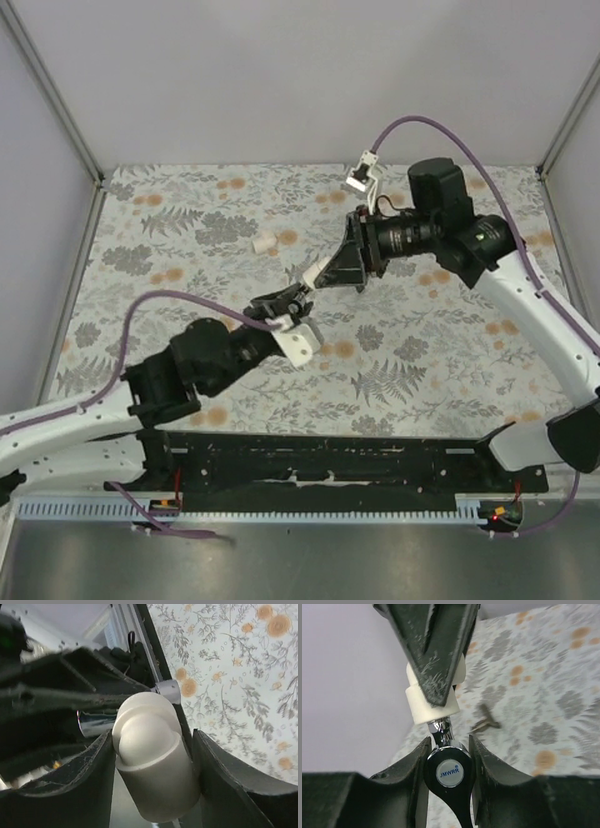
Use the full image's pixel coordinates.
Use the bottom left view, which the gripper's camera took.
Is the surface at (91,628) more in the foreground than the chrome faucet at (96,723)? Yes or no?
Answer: No.
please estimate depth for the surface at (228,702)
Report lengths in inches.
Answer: About 18.3 in.
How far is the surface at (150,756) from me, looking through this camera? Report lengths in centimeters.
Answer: About 10.7 cm.
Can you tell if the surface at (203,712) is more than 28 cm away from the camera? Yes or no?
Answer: Yes.
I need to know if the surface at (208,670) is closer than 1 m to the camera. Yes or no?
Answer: Yes.
